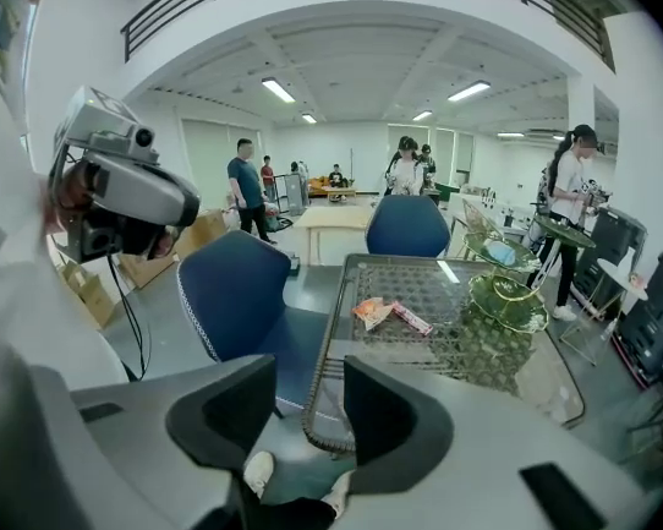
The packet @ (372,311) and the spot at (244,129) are five hundred eighty-five centimetres apart.
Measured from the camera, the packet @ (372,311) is forty-two centimetres away.
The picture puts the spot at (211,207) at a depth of three hundred thirty-two centimetres.
